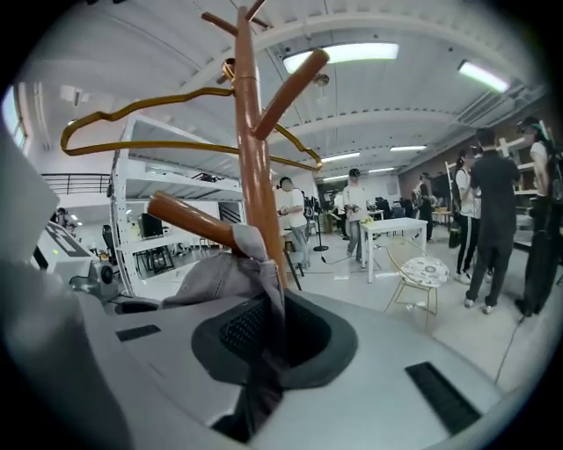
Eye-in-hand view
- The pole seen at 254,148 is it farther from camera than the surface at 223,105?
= No
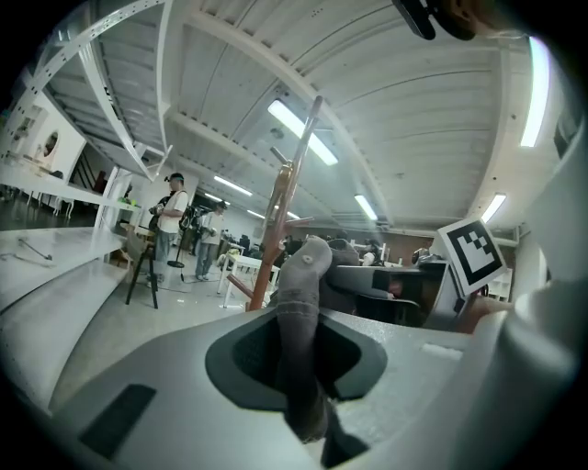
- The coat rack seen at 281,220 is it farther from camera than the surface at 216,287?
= No
